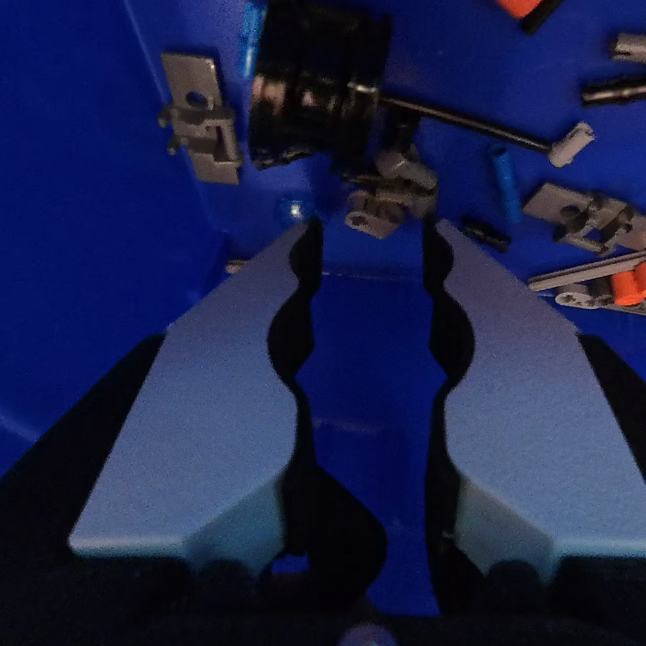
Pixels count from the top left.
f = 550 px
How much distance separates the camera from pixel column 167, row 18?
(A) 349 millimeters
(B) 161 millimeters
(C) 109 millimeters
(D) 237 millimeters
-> (C) 109 millimeters
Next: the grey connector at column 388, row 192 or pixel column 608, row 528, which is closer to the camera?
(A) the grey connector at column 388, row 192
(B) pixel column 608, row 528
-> (B) pixel column 608, row 528
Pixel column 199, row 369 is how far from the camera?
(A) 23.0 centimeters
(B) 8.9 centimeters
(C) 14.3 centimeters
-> (B) 8.9 centimeters
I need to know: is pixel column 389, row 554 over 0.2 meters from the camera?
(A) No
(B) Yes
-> (A) No
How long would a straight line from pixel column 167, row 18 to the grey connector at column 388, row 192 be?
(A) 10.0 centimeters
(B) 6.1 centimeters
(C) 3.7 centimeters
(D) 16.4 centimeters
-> (B) 6.1 centimeters
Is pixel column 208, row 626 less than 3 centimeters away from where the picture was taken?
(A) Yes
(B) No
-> (B) No
